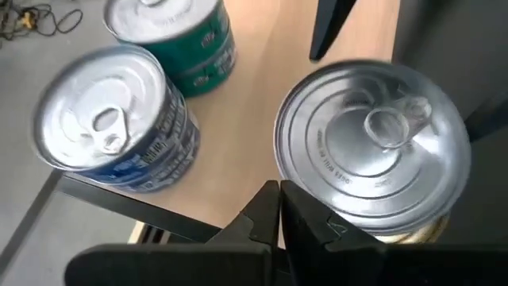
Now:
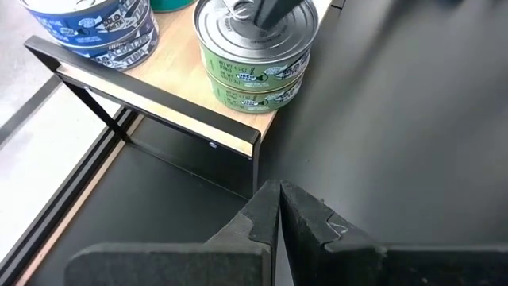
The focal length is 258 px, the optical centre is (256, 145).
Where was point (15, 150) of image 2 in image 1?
[64, 203]
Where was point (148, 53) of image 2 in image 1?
[193, 158]
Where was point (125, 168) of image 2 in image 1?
hidden
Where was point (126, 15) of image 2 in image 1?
[166, 137]
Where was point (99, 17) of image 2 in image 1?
[136, 154]
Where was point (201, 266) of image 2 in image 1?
on the gripper
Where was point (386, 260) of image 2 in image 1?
on the gripper
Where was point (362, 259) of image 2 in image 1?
on the gripper
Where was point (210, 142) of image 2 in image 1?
hidden
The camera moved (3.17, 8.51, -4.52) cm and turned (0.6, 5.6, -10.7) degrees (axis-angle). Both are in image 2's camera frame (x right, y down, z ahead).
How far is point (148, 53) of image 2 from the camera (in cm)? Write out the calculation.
Same point in image 1: (193, 158)
Lens distortion: small
With the camera's turn undone = (193, 158) rotated by (-0.6, -5.6, 10.7) degrees = (164, 146)
Parallax in y = 146 − 53 = 93 px
Pixels from centre = 146 − 145 = 1 px
Depth = (focal length × move down − pixels from centre × move ahead) ÷ parallax = (258 × 8.51 − 1 × (-4.52)) ÷ 93 = (2195.58 − (-4.52)) ÷ 93 = 2200.1 ÷ 93 = 23.7 cm
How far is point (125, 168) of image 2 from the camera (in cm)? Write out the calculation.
Same point in image 1: hidden, so can't triangulate
Depth by eye ≈ 35.3 cm
